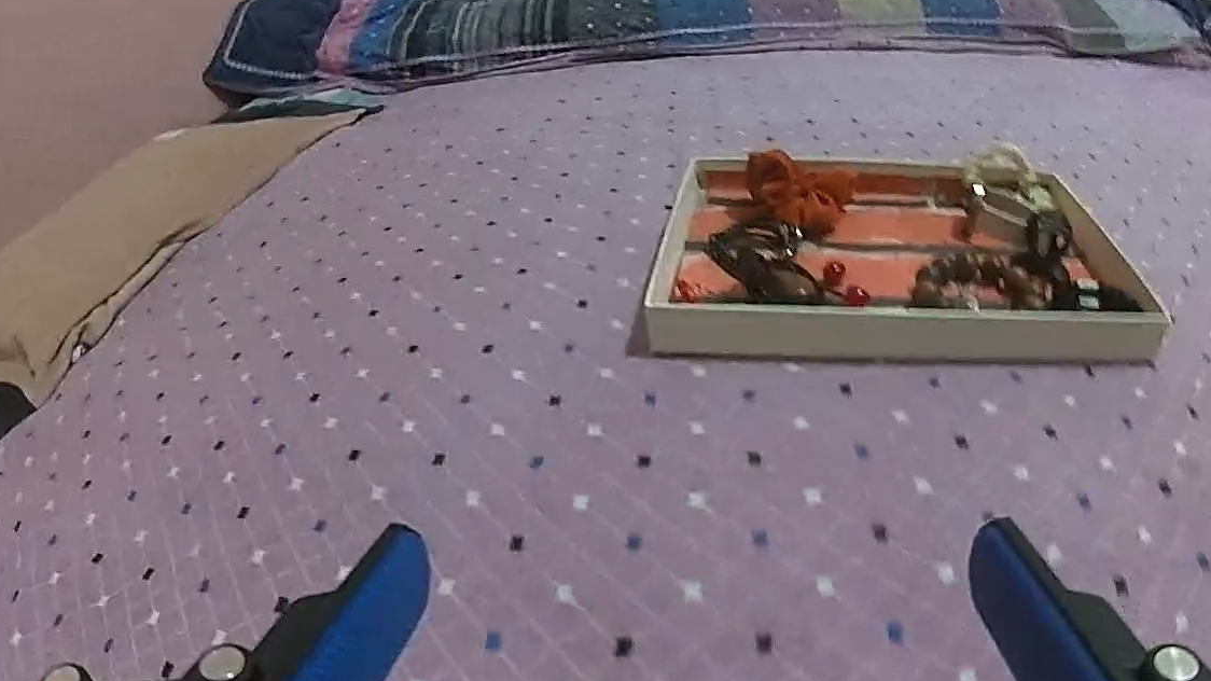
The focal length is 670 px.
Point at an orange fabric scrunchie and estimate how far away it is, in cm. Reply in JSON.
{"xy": [804, 198], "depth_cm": 50.9}
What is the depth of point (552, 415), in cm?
35.3
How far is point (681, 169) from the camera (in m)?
0.641
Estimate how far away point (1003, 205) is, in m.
0.503
